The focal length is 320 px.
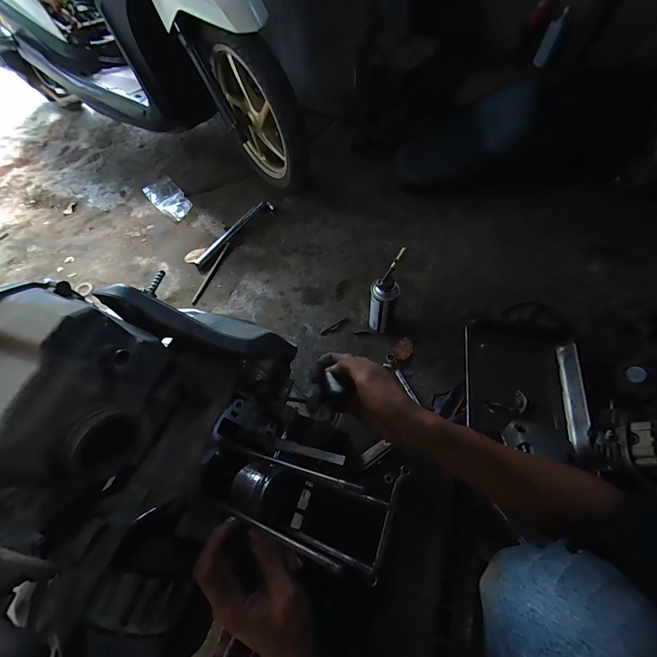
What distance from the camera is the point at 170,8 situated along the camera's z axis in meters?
0.81

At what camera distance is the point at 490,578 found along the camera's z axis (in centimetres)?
27.1

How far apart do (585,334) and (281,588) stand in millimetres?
806

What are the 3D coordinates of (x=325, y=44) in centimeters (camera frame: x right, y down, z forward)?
(-1.0, -97.0, 109.3)

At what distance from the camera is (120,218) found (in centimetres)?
115.9

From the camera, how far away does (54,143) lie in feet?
4.77

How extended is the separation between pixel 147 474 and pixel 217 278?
75.9cm

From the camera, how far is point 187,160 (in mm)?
1332

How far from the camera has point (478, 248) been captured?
3.193 ft

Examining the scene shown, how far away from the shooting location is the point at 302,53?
1158 millimetres

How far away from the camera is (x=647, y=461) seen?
1.782 ft

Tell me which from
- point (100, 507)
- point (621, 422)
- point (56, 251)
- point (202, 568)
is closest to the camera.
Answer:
point (202, 568)

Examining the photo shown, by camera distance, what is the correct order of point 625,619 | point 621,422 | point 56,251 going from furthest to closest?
point 56,251 > point 621,422 > point 625,619

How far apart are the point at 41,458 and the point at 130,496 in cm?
10.1

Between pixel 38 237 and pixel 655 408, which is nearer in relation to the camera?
pixel 655 408

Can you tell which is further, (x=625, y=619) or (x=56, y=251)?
(x=56, y=251)

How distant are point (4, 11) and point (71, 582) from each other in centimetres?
168.8

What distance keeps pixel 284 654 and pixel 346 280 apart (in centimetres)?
82.0

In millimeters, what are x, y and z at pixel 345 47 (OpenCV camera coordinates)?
(55, -932, 1064)

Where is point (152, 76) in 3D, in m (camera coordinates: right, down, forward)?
(-0.531, -0.759, 0.966)

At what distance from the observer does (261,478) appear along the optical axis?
0.30 m

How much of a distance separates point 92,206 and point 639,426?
5.502ft

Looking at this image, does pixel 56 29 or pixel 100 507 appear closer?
pixel 100 507
